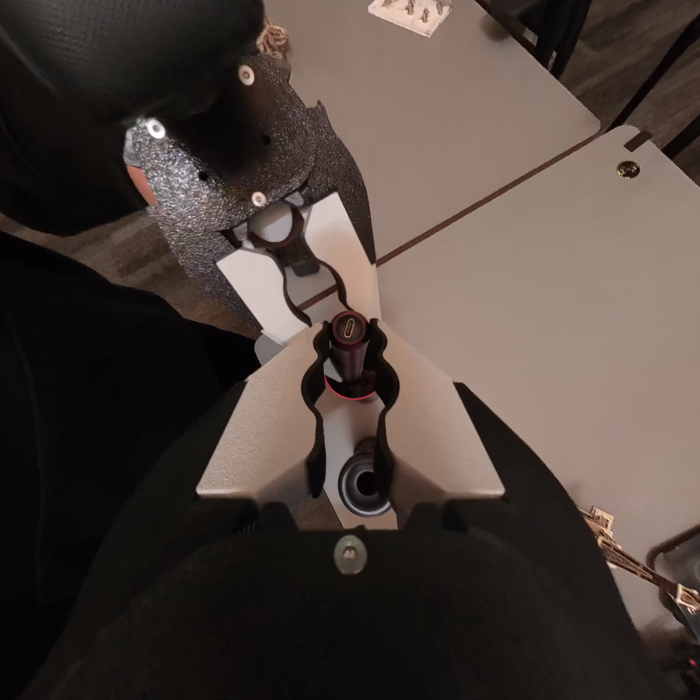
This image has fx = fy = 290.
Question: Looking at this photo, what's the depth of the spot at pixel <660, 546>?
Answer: 15.1 in

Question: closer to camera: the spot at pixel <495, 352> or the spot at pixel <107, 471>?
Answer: the spot at pixel <107, 471>

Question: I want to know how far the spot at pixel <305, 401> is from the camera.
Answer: 3.4 in

